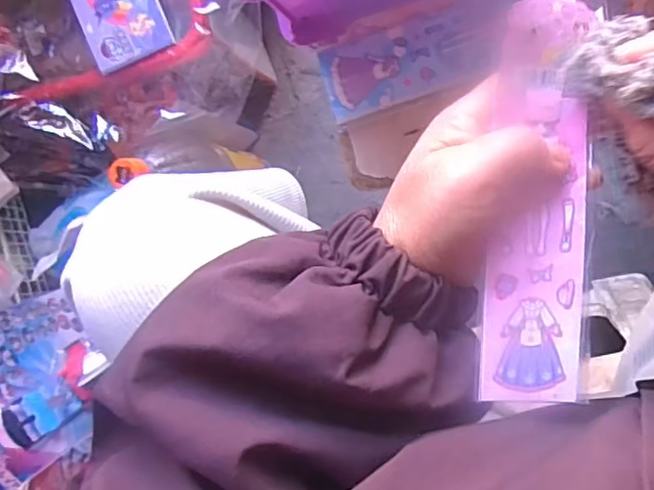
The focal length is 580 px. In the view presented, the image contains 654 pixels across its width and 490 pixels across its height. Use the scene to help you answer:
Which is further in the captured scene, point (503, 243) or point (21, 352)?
point (21, 352)

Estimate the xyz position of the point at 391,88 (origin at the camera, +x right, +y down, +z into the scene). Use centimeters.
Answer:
(4.0, -9.4, 35.0)

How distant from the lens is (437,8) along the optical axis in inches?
13.51

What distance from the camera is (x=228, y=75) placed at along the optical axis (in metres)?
0.549

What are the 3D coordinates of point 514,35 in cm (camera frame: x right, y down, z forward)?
(8.0, -8.9, 24.2)

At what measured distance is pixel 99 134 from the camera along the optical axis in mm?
540

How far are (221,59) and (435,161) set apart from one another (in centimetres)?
35.8

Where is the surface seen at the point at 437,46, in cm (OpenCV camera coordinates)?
(6.7, -11.9, 34.6)

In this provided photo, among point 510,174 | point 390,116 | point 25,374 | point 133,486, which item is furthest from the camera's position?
point 25,374

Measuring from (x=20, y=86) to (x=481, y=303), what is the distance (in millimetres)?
501

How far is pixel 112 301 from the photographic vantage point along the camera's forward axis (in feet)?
1.041

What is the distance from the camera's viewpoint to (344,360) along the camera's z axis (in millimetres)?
227

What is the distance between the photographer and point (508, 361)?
0.253 m

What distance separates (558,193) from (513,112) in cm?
4.1

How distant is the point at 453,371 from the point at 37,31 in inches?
20.38

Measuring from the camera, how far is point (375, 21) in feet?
1.160

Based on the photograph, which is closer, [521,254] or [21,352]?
[521,254]

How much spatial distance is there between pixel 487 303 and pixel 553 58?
110 millimetres

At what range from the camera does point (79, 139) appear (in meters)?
0.547

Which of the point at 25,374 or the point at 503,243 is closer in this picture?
the point at 503,243

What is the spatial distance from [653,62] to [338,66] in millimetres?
189

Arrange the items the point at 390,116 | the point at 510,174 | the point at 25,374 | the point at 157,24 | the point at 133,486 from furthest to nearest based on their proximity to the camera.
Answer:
the point at 157,24 > the point at 25,374 > the point at 390,116 > the point at 133,486 > the point at 510,174

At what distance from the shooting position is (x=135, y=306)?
0.312 metres
